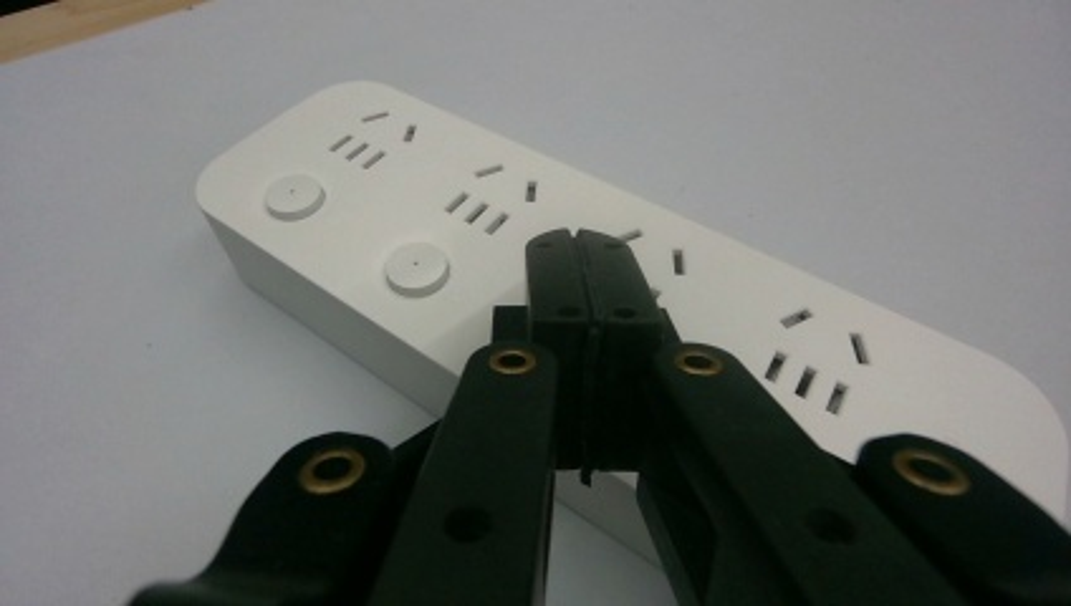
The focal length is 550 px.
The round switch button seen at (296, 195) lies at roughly 13.8 cm from the camera.
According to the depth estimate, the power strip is 13.8 cm from the camera.
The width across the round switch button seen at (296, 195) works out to 1.3 cm.
